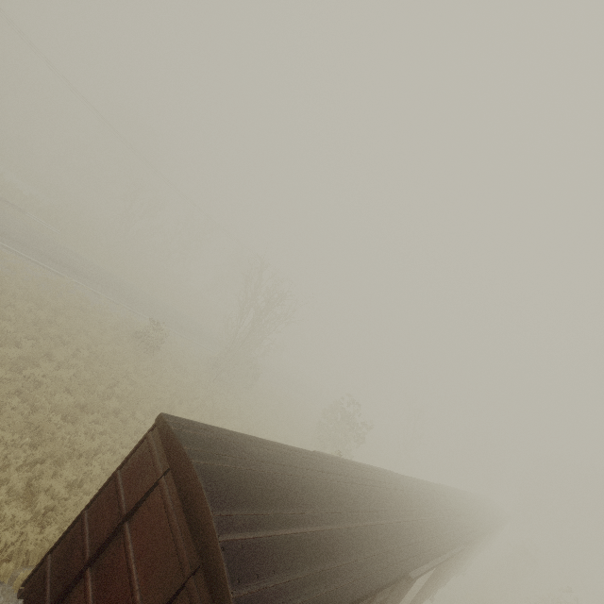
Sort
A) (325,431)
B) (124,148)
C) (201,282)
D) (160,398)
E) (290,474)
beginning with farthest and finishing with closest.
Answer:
(201,282) → (124,148) → (325,431) → (160,398) → (290,474)

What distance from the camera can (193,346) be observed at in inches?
1091

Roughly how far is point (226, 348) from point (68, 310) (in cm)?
1159

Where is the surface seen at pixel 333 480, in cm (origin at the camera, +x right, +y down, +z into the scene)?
(79, 446, 754)

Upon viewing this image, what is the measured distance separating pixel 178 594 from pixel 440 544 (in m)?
9.57

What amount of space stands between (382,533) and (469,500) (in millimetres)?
21830

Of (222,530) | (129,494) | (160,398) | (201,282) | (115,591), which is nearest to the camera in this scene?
(222,530)

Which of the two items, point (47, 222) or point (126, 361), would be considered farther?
point (47, 222)

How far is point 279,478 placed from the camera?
18.9ft

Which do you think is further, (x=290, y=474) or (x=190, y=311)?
(x=190, y=311)

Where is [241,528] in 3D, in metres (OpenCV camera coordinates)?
(-0.81, 3.00, 4.01)

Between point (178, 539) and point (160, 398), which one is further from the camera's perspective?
point (160, 398)

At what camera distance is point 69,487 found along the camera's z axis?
8.63 metres

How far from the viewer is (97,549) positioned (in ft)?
14.7

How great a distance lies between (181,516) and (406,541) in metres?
6.64

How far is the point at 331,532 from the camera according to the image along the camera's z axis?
18.2ft

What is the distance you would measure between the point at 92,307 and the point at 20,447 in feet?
42.8

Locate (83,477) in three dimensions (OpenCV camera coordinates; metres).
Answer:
(-6.82, 5.46, 9.42)
